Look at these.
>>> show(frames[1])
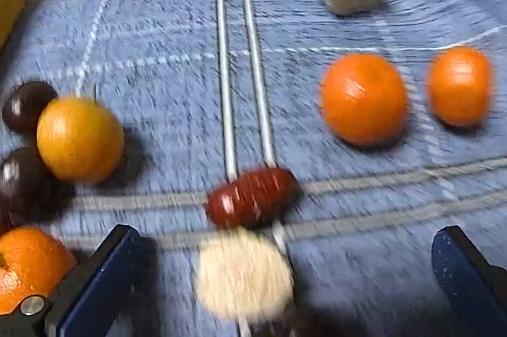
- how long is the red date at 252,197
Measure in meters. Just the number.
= 0.031
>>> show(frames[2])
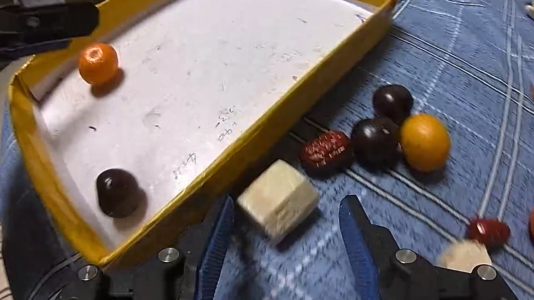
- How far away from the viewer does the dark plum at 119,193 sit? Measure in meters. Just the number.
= 0.130
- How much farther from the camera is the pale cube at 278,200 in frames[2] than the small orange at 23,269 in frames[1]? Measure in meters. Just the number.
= 0.046
